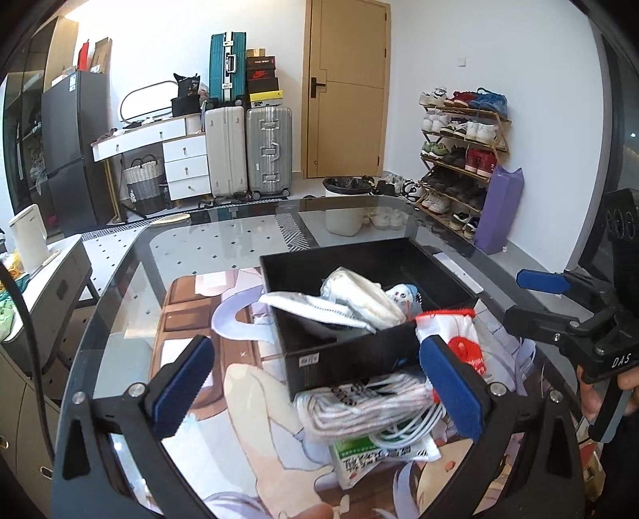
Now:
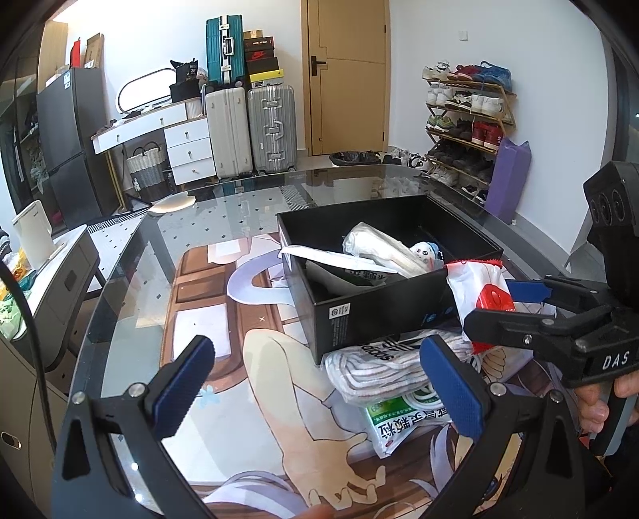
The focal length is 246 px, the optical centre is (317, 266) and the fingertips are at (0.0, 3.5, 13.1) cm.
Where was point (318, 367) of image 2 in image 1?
[291, 404]
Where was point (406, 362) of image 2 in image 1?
[368, 408]
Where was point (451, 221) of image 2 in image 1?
[430, 266]
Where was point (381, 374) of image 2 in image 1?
[344, 418]
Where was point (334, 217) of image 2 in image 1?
[315, 260]
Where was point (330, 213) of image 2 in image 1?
[311, 257]
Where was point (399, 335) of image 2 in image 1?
[368, 379]
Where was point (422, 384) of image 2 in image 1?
[386, 426]
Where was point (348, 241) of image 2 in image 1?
[325, 286]
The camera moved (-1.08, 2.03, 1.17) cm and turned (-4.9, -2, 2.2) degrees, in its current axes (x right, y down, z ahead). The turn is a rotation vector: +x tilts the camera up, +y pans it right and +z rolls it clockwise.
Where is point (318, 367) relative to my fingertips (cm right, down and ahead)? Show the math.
Match in image 1: (291, 404)
Lens distortion: too large to triangulate
Depth by eye ≈ 17.6 cm
Right of the camera ≈ 0.1 cm
Down from the camera ≈ 7.7 cm
From the fingertips = (right, down, depth) - fingertips = (0.1, 7.7, 17.6) - (0.0, 3.5, 13.1) = (0.1, 4.2, 4.5) cm
Between the fingers? no
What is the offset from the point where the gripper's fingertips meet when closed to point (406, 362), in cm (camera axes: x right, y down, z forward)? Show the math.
Match in image 1: (368, 408)
Lens distortion: significant, but it mostly cancels in the depth
With the camera's turn undone = (368, 408) rotated by (4.9, 2, -2.2) degrees = (379, 380)
Parallax in x = 379 - 406 = -27 px
Pixels from centre = 379 - 317 = 62 px
Depth = (focal length · move right - pixels from centre · move ahead) / parallax = (246 · (-1.08) - 62 · 1.17) / (-27) = (-265.68 - 72.54) / (-27) = -338.22 / (-27) = 12.5 cm
Right of the camera ≈ 5.0 cm
Down from the camera ≈ 5.4 cm
From the fingertips = (right, down, depth) - fingertips = (5.0, 5.4, 12.5) - (0.0, 3.5, 13.1) = (5.0, 1.9, -0.6) cm
Between the fingers? no
